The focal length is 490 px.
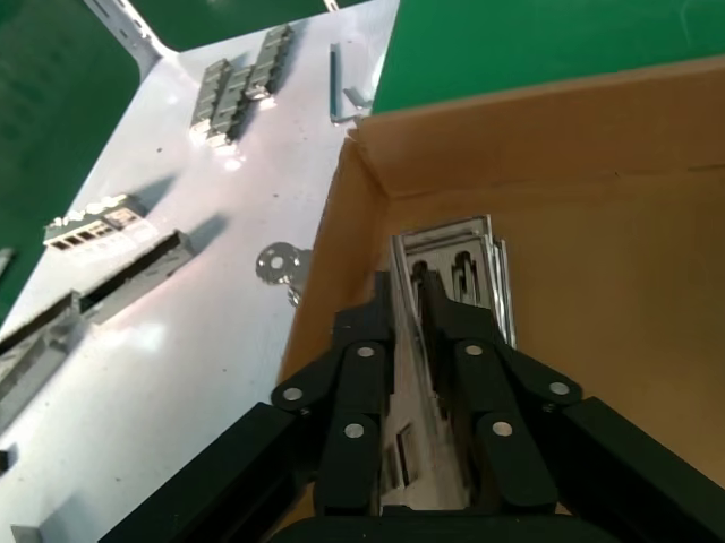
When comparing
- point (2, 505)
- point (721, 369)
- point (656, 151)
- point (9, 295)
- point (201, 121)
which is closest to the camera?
point (721, 369)

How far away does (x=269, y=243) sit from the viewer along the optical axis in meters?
0.451

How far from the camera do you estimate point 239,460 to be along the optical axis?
88mm

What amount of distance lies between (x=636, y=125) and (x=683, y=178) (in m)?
0.040

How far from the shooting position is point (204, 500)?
3.15 inches

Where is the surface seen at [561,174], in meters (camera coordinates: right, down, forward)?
(0.096, -0.047, 0.236)

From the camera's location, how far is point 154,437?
0.400 metres

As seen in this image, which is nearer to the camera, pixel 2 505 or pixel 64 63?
pixel 2 505

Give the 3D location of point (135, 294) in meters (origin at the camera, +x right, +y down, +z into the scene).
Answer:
(-0.222, 0.023, 0.487)

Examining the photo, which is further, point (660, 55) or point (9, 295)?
point (9, 295)

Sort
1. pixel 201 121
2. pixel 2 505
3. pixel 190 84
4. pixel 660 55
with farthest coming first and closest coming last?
pixel 190 84 > pixel 201 121 > pixel 2 505 > pixel 660 55

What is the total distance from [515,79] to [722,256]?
154 millimetres

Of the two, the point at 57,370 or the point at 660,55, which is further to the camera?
the point at 57,370

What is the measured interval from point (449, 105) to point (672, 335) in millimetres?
132

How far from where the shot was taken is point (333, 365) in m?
0.116

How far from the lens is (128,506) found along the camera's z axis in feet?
1.243

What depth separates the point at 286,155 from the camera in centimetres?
50.1

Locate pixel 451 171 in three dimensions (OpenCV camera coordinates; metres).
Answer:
(0.045, -0.050, 0.248)

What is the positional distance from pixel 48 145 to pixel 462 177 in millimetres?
2618

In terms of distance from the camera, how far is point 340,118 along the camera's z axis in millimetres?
495

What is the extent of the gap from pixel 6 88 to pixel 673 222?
110.37 inches

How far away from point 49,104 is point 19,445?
240.8cm

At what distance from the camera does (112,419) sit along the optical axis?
43.0 centimetres
